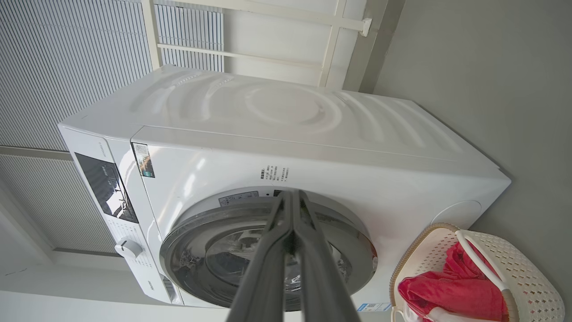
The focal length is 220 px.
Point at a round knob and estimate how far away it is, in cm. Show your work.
Position in the image: (128, 248)
Edges: (120, 240), (136, 257)
Apparent span = sqrt((136 - 120)**2 + (257 - 240)**2) = 23 px
Physical span ~ 5.3 cm
Distance from the camera = focal length * physical span / apparent span = 220 * 5.3 / 23 = 50.7 cm
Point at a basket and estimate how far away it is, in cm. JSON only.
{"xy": [503, 254], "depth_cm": 36.1}
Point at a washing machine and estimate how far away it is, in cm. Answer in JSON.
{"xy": [201, 140], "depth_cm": 37.1}
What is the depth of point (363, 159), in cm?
38.7
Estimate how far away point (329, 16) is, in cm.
101.3
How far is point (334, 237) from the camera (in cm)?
41.7
